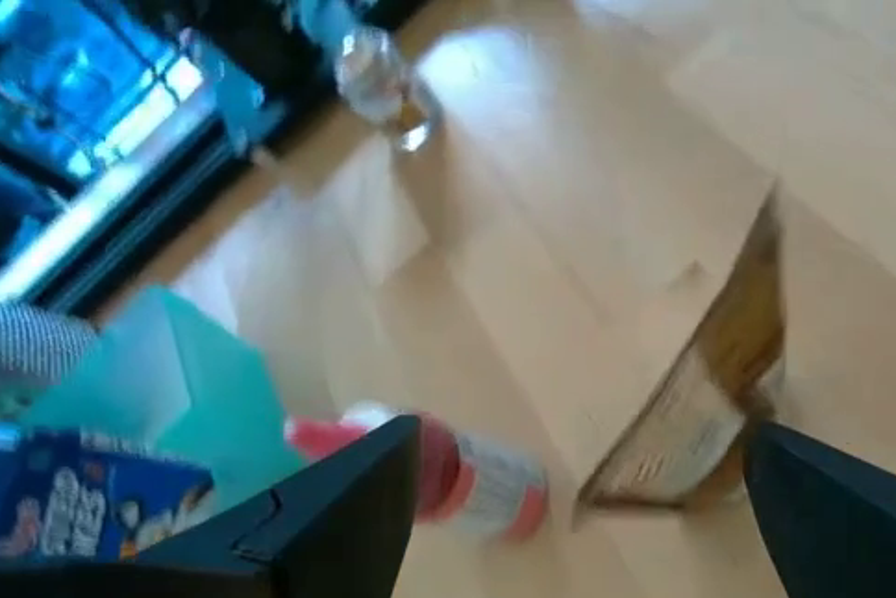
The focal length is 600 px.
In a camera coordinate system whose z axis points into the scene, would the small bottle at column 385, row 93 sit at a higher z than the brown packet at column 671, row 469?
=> yes
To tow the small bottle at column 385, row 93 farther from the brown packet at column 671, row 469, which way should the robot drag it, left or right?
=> left
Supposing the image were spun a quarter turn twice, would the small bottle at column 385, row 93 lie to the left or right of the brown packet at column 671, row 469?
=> right
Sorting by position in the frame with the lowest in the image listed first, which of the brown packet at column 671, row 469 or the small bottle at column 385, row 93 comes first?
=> the brown packet
